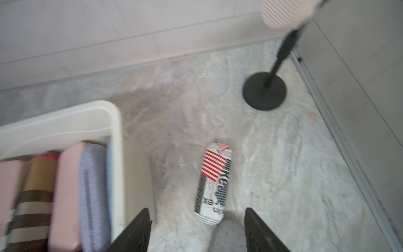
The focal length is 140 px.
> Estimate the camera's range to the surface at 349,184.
0.300 metres
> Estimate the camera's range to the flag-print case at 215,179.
0.295 metres
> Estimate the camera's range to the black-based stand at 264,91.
0.379 metres
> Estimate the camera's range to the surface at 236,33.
0.459 metres
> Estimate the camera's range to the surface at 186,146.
0.368 metres
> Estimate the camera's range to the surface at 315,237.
0.274 metres
